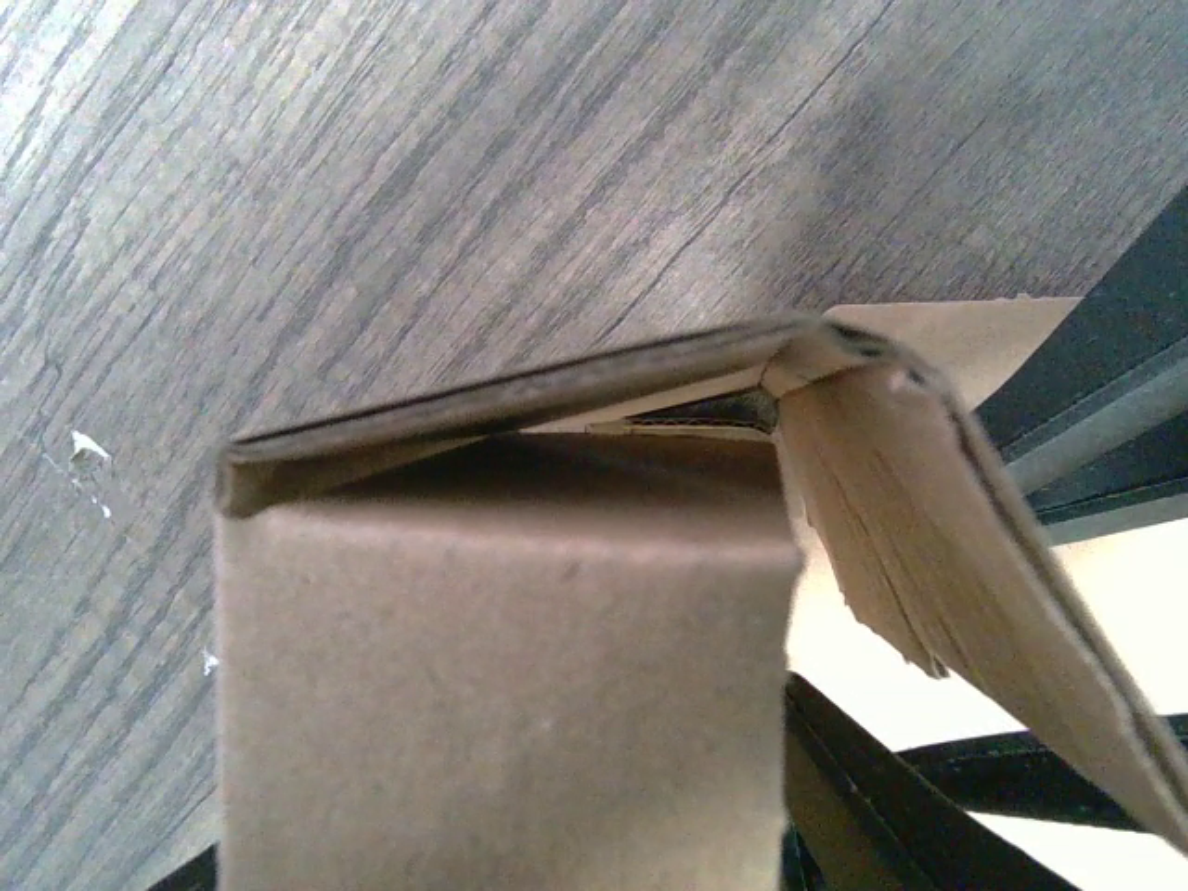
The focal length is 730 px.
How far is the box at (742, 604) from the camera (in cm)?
5.3
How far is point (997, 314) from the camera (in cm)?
15.2
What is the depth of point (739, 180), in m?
0.158
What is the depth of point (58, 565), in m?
0.188
